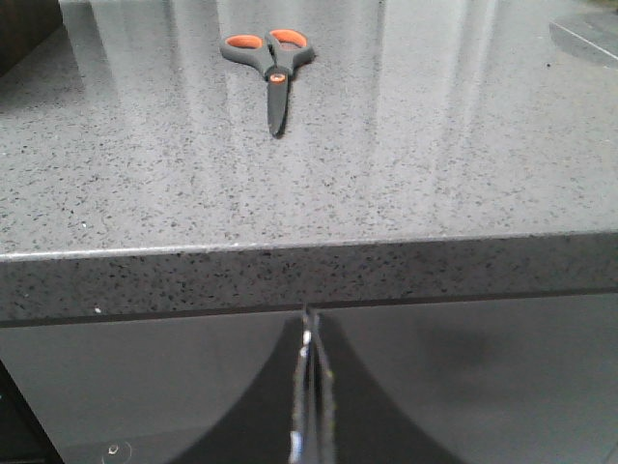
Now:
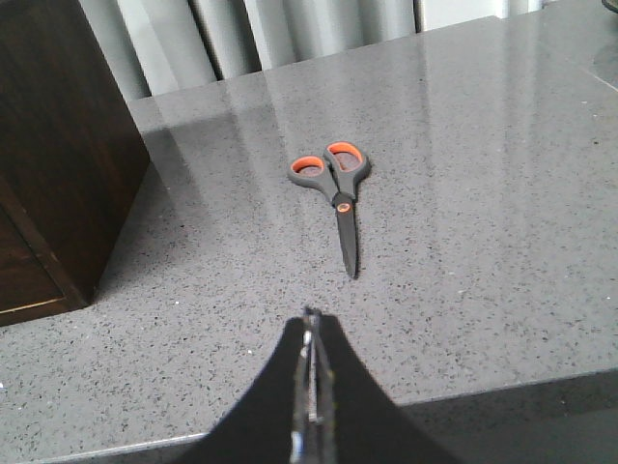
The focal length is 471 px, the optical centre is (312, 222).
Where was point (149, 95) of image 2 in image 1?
out of view
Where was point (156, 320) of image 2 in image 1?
[25, 148]
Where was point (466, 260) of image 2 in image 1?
[404, 136]
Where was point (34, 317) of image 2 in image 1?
out of view
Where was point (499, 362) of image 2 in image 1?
[426, 216]
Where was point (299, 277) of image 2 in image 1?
[213, 131]
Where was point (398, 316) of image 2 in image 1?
[320, 172]
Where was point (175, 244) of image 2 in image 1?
[69, 89]
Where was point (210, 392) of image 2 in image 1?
[74, 216]
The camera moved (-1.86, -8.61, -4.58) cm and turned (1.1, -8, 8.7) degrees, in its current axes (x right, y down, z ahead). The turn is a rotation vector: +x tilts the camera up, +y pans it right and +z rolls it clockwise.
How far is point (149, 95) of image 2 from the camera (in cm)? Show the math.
In image 1: out of view, so can't triangulate
Depth ≈ 82.7 cm
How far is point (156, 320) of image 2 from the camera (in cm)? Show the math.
In image 1: (25, 148)
Lens distortion: small
Without the rotation = (25, 148) rotated by (-1.1, 8, -8.7) degrees = (102, 198)
Shift in y = 198 − 320 = -122 px
Pixels from centre = 198 − 222 = -24 px
Depth = (focal length × move down − pixels from centre × move ahead) / shift = (471 × (-8.61) − (-24) × (-4.58)) / (-122) = (-4055.31 − 109.92) / (-122) = -4165.23 / (-122) = 34.1 cm
